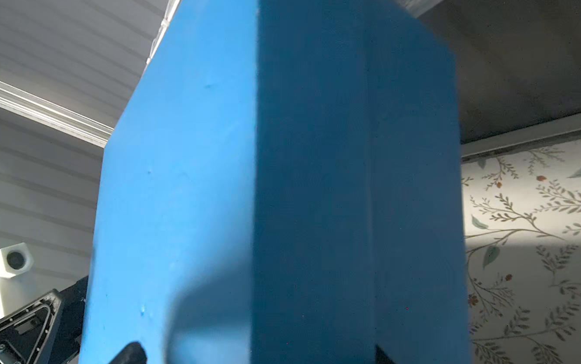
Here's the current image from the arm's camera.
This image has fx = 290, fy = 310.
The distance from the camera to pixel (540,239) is 394 millimeters.
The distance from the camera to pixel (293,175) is 70 millimeters.
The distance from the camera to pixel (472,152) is 497 millimeters.
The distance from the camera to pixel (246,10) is 76 millimeters.
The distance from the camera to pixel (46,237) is 627 millimeters.
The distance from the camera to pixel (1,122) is 606 millimeters.
